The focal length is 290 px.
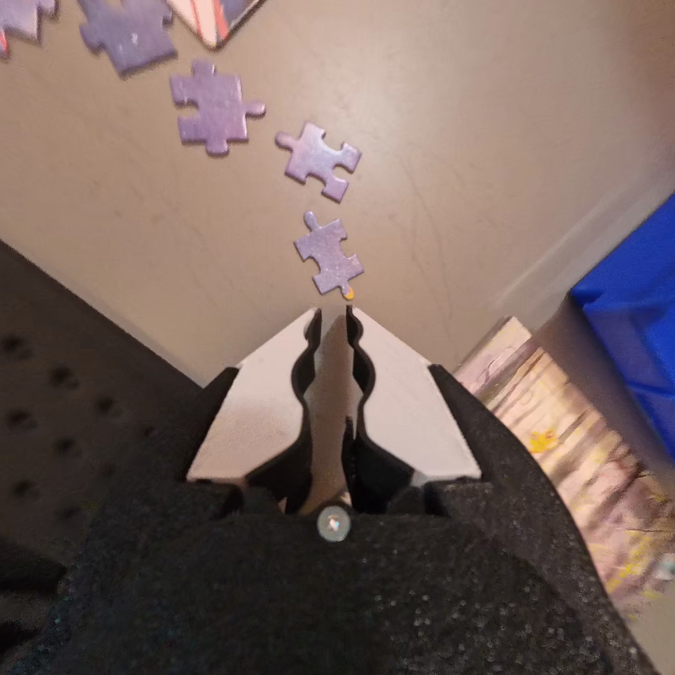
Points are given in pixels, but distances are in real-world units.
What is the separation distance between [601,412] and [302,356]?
23.0 centimetres

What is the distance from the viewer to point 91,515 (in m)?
0.14

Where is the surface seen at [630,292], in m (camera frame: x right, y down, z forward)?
(0.146, -0.022, 0.143)

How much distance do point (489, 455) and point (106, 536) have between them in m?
0.08

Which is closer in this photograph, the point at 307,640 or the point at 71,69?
the point at 307,640

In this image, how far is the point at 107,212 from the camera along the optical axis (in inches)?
5.37

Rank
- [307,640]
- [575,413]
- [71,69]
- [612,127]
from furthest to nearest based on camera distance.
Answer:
1. [575,413]
2. [612,127]
3. [71,69]
4. [307,640]

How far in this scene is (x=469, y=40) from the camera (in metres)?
0.15

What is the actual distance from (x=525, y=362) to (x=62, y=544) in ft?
0.87

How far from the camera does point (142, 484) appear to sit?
2.41 inches

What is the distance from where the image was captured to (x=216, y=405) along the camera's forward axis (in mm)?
80

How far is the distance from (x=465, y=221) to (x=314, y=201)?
0.283ft

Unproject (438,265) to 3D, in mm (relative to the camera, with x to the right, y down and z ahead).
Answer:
(59, -42, 167)

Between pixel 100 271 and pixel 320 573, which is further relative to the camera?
pixel 100 271

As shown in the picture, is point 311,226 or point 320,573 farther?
point 311,226

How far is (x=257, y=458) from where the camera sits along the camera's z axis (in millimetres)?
67

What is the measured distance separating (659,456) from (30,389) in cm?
39.8

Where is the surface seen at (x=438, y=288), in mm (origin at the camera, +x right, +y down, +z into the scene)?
(59, -29, 170)

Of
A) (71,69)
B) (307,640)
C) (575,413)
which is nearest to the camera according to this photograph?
(307,640)

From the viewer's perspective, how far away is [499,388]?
0.611ft

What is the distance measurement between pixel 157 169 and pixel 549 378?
0.836ft

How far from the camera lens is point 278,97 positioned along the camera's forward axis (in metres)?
0.14

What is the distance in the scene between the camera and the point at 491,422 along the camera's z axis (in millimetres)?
75
